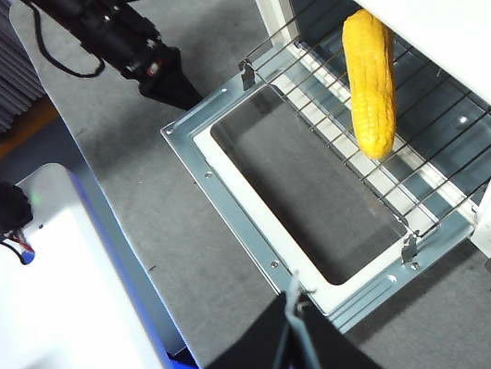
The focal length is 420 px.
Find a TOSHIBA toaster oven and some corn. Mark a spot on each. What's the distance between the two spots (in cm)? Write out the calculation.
TOSHIBA toaster oven: pixel (483, 166), depth: about 38.4 cm
Corn: pixel (365, 36), depth: about 33.4 cm
Offset across the image: about 15.1 cm
Depth offset = 38.4 - 33.4 = 5.0 cm
Straight-line distance = sqrt(offset across the image^2 + depth offset^2) = sqrt(15.1^2 + 5.0^2) = 15.9 cm
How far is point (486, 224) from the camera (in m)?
0.306
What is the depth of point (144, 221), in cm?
46.1
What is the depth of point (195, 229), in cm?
44.5
